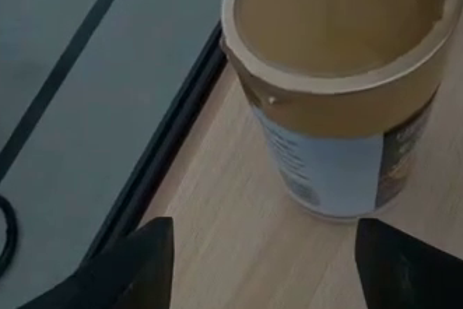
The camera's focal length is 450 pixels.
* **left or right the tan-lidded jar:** right
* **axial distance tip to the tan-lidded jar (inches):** 1.1
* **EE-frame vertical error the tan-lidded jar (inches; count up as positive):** 1.5
